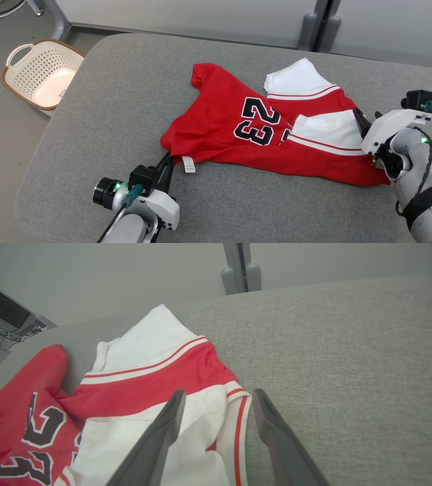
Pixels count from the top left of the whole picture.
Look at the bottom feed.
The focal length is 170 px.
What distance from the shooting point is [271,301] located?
0.199 meters

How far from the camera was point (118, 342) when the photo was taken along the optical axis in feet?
0.721

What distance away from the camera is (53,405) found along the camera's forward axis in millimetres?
156

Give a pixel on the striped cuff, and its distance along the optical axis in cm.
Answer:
(237, 407), 13.3 cm

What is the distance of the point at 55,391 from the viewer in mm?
181

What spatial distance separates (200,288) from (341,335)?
0.479 meters

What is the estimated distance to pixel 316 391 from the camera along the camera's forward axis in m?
0.128

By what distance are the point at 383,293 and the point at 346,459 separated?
17.6 centimetres

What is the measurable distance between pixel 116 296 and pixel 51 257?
210 mm

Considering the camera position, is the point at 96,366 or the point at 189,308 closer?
the point at 96,366

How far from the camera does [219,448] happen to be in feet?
0.381

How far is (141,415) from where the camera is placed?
15.2 cm

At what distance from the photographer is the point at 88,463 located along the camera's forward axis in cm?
12.5

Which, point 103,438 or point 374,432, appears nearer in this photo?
point 374,432

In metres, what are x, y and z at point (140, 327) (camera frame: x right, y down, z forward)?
(-0.100, -0.067, 0.218)

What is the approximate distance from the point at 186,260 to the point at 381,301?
1.517 feet

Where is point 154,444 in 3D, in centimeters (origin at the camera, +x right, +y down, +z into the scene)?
(-2.5, 2.7, 6.7)

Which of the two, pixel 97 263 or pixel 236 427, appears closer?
pixel 236 427
